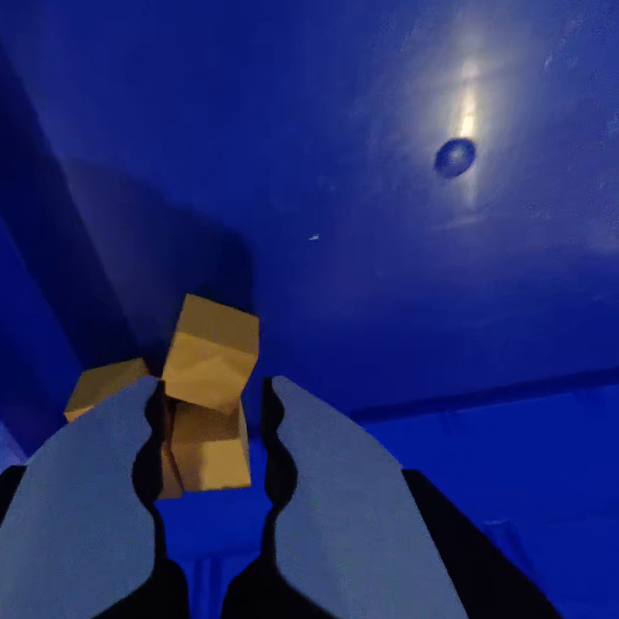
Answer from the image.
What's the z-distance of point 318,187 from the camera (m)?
0.151m

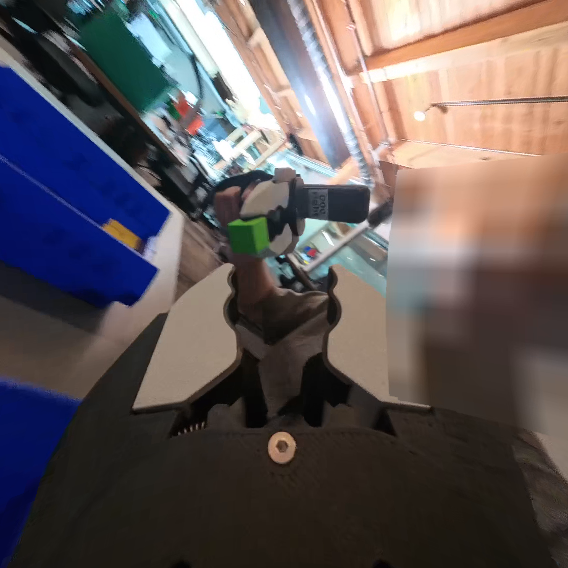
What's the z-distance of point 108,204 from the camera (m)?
0.404m

